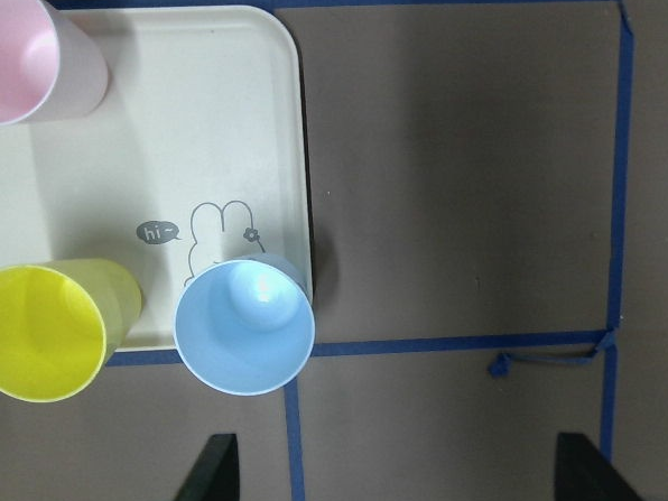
(1) Measured only along the gripper's pointing direction, how far away from the fingertips is the light blue cup at pixel (244, 327)?
A. 0.426 metres
B. 0.091 metres
C. 0.197 metres
Solution: C
(2) Measured only along the gripper's pointing direction, how far away from the fingertips is the pink cup at pixel (28, 54)?
A. 0.181 metres
B. 0.042 metres
C. 0.087 metres
Solution: A
(3) Measured only along the gripper's pointing direction, how far away from the fingertips is the yellow cup at pixel (56, 334)?
A. 0.081 metres
B. 0.742 metres
C. 0.170 metres
D. 0.355 metres
Solution: C
